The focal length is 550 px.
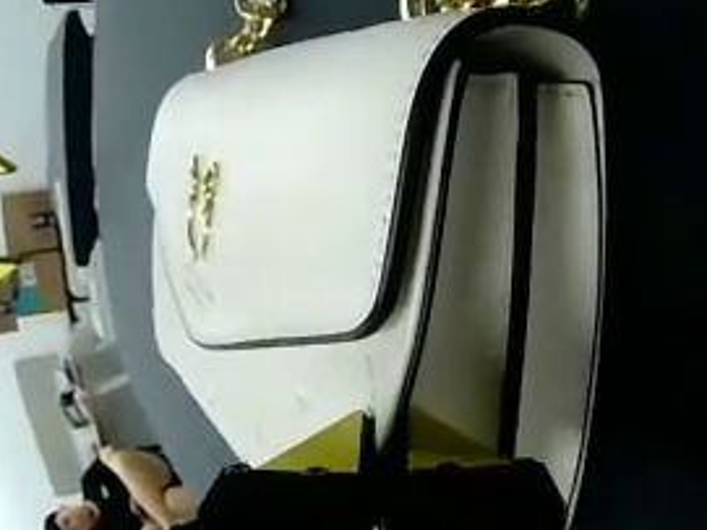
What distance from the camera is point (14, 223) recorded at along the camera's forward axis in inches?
92.09

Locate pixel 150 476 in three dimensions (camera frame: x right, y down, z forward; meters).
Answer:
(-0.877, 0.928, 2.155)

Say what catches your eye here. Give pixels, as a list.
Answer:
- small gold clasp (199, 197)

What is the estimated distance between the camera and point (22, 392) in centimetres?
278.5

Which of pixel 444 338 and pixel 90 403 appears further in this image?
pixel 90 403

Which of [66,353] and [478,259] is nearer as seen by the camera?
[478,259]

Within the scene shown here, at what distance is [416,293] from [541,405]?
4.8 centimetres

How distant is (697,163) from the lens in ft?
0.314

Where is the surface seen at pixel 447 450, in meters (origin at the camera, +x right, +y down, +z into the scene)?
(0.017, 0.034, 0.095)

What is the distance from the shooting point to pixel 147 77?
44.1 centimetres

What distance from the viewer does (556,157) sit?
114 mm

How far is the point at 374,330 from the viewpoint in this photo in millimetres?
113

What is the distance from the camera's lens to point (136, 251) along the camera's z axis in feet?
1.840

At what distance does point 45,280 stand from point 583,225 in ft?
9.465

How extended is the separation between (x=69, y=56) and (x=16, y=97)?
1.570 metres

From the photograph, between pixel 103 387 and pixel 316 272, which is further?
pixel 103 387

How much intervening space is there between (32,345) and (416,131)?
3279 millimetres

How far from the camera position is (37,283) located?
2.472 meters
